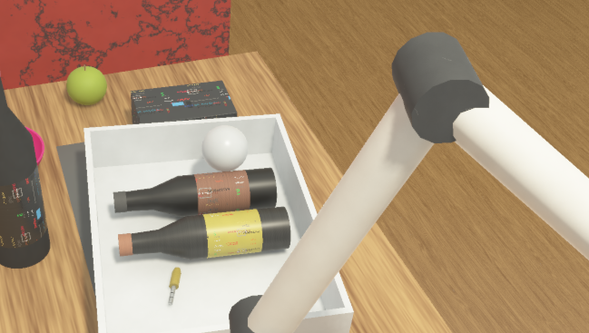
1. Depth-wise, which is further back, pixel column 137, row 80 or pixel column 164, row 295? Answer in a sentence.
Of the pair pixel column 137, row 80 and pixel column 164, row 295, the one farther out is pixel column 137, row 80.
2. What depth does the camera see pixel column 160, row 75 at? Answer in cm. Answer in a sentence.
The depth of pixel column 160, row 75 is 140.6 centimeters.
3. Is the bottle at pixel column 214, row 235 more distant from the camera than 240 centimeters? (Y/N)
N
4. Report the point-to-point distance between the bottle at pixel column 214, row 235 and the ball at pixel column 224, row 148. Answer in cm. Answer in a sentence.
The distance from the bottle at pixel column 214, row 235 to the ball at pixel column 224, row 148 is 13.5 centimeters.
